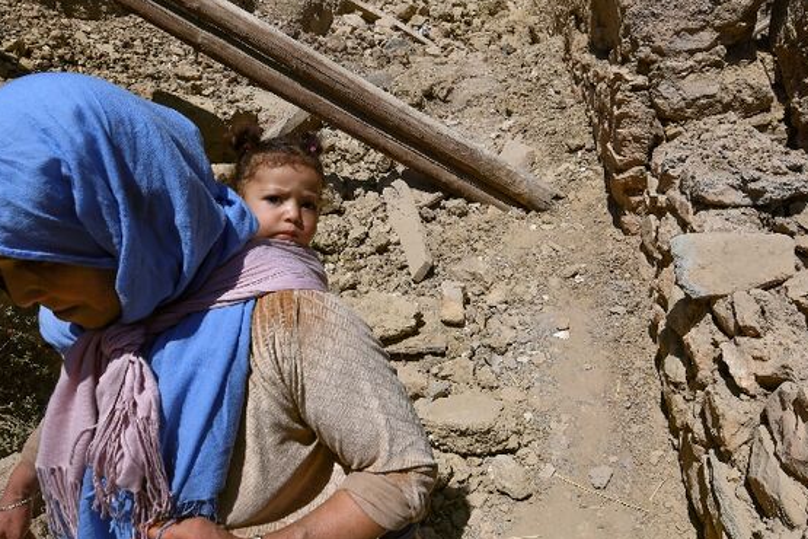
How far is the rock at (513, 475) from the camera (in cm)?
267.2
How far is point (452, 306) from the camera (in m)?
3.433
